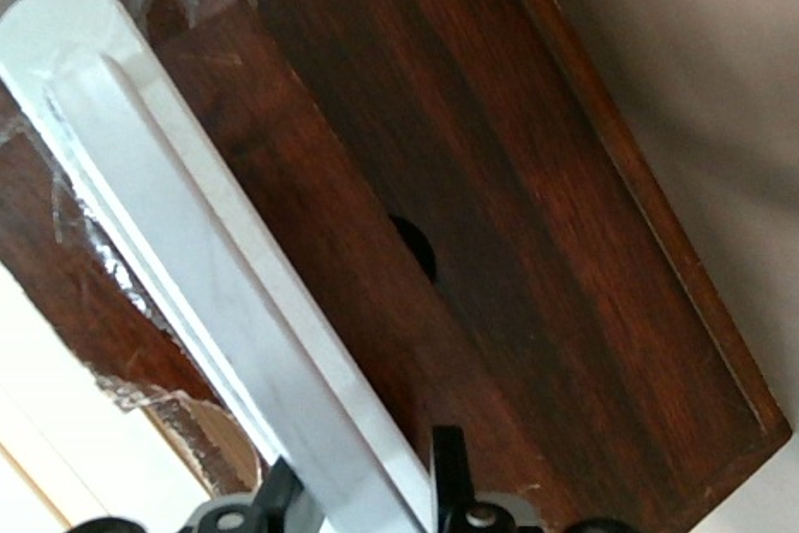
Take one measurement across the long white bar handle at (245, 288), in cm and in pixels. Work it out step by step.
True size: about 2.9 cm
Endpoints: (177, 334), (288, 261)
Apparent size = sqrt((288 - 177)^2 + (334 - 261)^2) = 133 px
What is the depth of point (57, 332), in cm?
15.8
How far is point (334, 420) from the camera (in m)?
0.136
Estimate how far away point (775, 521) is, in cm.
40.3
